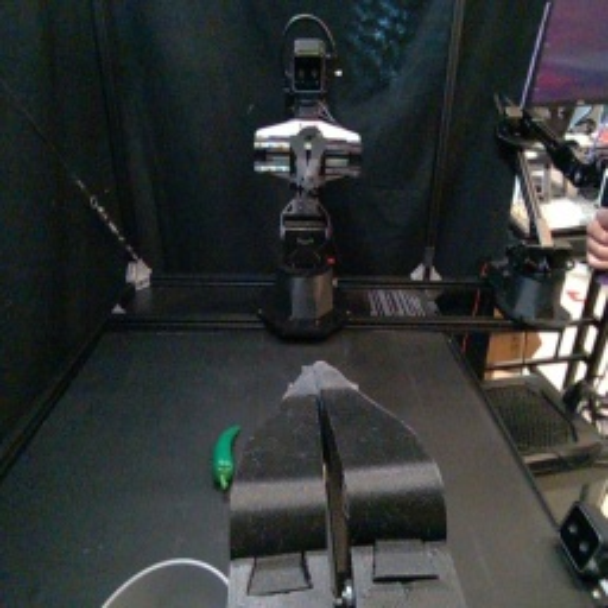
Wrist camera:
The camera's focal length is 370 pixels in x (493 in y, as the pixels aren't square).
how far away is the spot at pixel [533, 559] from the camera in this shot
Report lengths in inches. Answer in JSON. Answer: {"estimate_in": 18}
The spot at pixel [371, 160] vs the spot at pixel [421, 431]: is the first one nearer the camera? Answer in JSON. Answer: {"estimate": false}
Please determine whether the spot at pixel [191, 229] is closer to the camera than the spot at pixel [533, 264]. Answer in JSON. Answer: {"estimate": false}
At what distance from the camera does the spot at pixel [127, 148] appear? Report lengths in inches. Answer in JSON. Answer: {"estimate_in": 37}
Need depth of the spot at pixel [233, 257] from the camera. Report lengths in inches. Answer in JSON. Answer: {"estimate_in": 41}
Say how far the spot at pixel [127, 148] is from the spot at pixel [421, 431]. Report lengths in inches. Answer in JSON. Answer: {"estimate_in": 33}
